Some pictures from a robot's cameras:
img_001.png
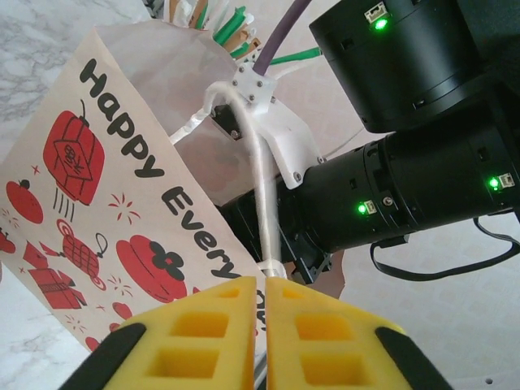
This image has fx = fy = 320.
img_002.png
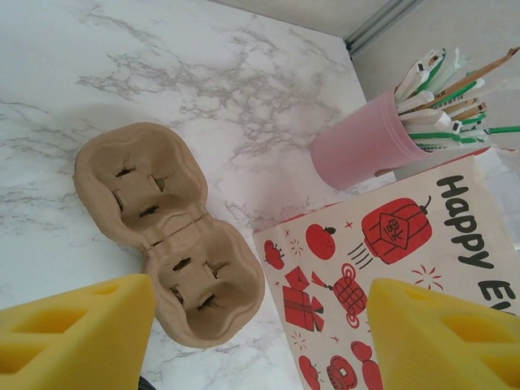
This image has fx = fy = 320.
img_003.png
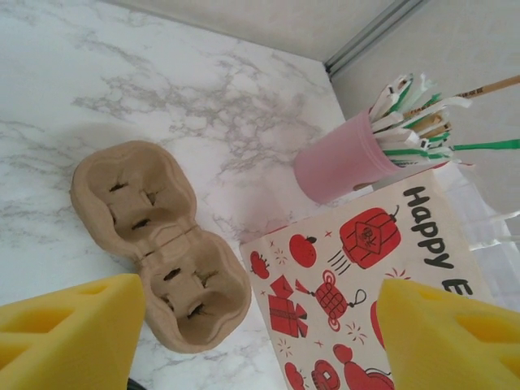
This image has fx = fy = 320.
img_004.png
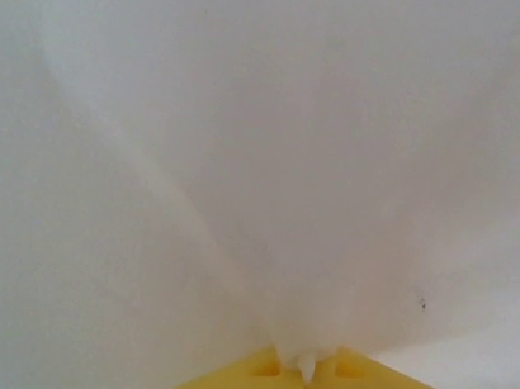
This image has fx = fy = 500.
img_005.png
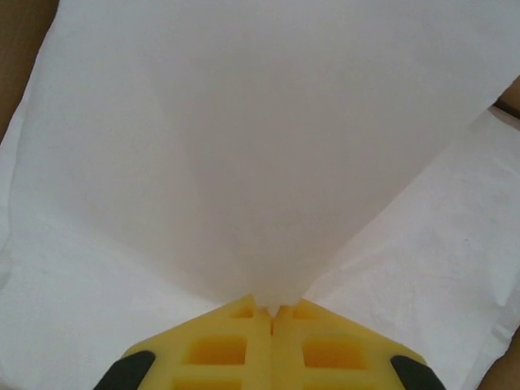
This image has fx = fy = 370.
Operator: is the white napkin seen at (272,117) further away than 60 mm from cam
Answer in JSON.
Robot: {"answer": true}
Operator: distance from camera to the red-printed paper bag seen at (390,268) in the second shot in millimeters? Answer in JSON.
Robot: {"answer_mm": 266}
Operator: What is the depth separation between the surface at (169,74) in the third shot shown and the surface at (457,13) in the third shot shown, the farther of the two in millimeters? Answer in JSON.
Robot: {"answer_mm": 141}
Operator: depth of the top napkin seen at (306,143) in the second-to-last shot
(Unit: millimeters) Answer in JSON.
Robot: {"answer_mm": 110}
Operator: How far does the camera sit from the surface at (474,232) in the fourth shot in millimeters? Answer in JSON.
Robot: {"answer_mm": 116}
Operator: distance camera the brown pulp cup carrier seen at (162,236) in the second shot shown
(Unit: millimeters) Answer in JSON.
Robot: {"answer_mm": 281}
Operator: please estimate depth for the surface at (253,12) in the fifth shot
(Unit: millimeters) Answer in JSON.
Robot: {"answer_mm": 102}
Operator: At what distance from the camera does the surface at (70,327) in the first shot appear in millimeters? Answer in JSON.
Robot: {"answer_mm": 299}
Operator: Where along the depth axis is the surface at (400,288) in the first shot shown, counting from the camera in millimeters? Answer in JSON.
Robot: {"answer_mm": 613}
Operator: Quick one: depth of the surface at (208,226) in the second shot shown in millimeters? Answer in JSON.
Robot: {"answer_mm": 314}
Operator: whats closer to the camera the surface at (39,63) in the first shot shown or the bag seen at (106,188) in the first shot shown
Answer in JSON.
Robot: {"answer": "bag seen at (106,188) in the first shot shown"}
